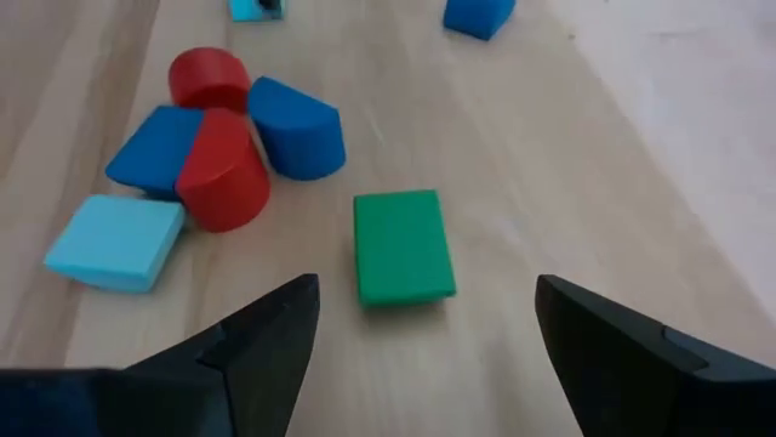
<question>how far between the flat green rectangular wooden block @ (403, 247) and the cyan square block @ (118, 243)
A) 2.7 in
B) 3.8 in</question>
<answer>B</answer>
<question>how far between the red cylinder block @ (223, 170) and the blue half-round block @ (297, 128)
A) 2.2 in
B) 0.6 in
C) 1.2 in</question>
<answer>C</answer>
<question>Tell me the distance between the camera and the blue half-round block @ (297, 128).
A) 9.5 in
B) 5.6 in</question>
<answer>B</answer>
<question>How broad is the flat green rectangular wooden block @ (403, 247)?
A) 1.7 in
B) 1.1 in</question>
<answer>B</answer>
